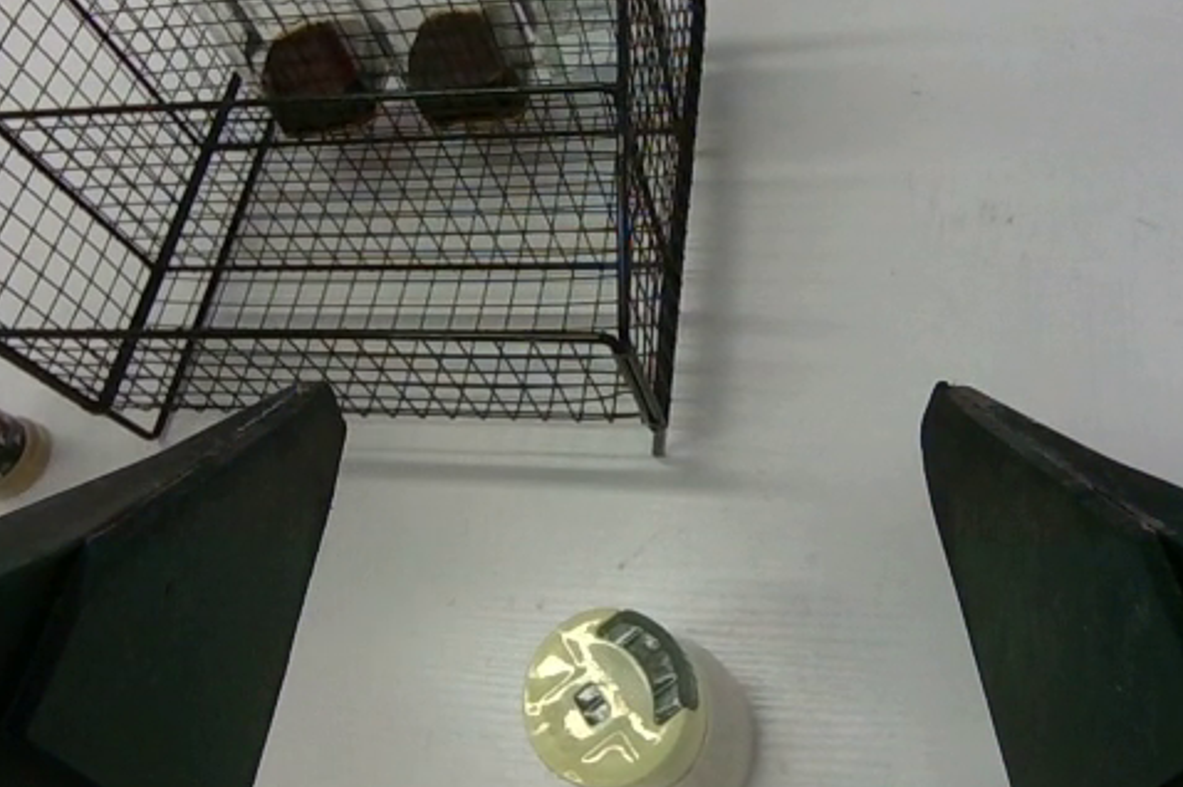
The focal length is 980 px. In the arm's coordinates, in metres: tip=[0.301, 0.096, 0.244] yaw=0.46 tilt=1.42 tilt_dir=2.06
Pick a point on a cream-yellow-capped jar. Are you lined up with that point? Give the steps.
Cream-yellow-capped jar: at (637, 716)
Where the gripper would land if lowered vertically: (765, 679)
Offset right in the picture ~ -0.026 m
Offset up in the picture ~ -0.026 m
Picture right, in the arm's axes = (cos(yaw), sin(yaw)) = (cos(0.46), sin(0.46)) = (0.896, 0.444)
Picture up, in the arm's axes = (-sin(yaw), cos(yaw)) = (-0.444, 0.896)
Move = offset right * picture right + offset up * picture up = -0.026 * (0.896, 0.444) + (-0.026) * (-0.444, 0.896) = (-0.012, -0.035) m
New position = tip + move = (0.301, 0.096) + (-0.012, -0.035) = (0.289, 0.061) m
Distance to move = sqrt((-0.012)**2 + (-0.035)**2) = 0.037 m
Lined up (within 0.02 m)? 0.037 >= 0.02, so no
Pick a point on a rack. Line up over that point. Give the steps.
Rack: at (340, 256)
Where the gripper would land if lowered vertically: (765, 679)
Offset right in the picture ~ -0.198 m
Offset up in the picture ~ 0.205 m
Picture right, in the arm's axes = (cos(yaw), sin(yaw)) = (cos(0.46), sin(0.46)) = (0.896, 0.444)
Picture up, in the arm's axes = (-sin(yaw), cos(yaw)) = (-0.444, 0.896)
Move = offset right * picture right + offset up * picture up = -0.198 * (0.896, 0.444) + 0.205 * (-0.444, 0.896) = (-0.268, 0.096) m
New position = tip + move = (0.301, 0.096) + (-0.268, 0.096) = (0.033, 0.192) m
Distance to move = sqrt((-0.268)**2 + 0.096**2) = 0.285 m
Already lined up (within 0.02 m)? 0.285 >= 0.02, so no
